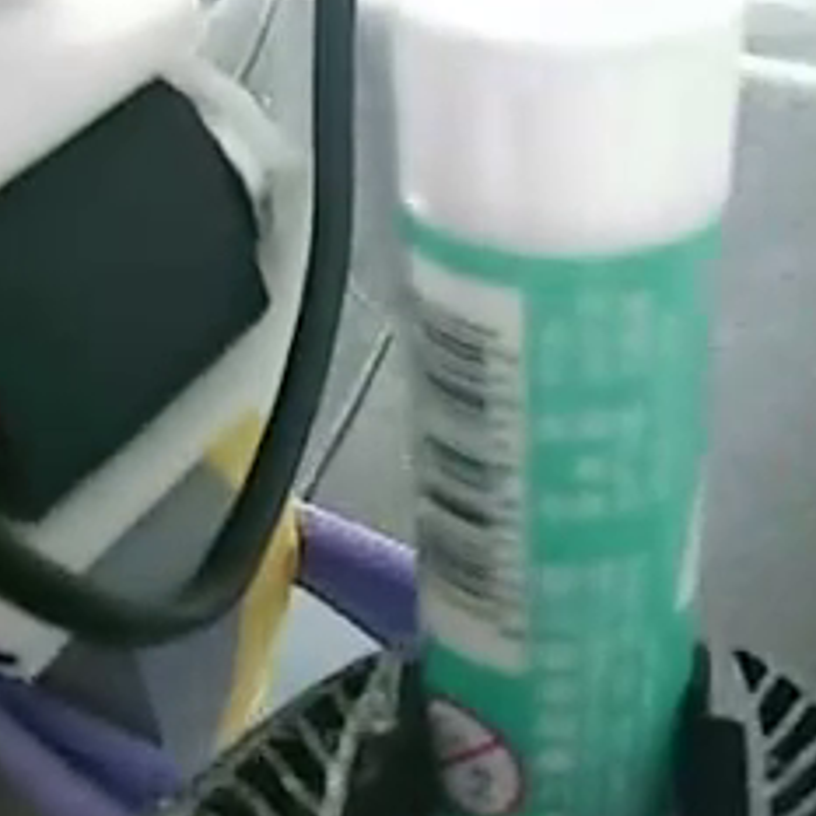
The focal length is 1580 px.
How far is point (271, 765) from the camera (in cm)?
10.9
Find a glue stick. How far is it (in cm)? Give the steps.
Pixel: (558, 464)
Opposite edges: (418, 486), (698, 486)
Size in pixels = 698 - 418 = 280 px
Physical size ≈ 2.0 cm
Distance from the camera = focal length · physical size / size in pixels = 1580 · 2.0 / 280 = 11.3 cm
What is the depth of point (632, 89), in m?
0.098
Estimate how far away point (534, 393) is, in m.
0.107
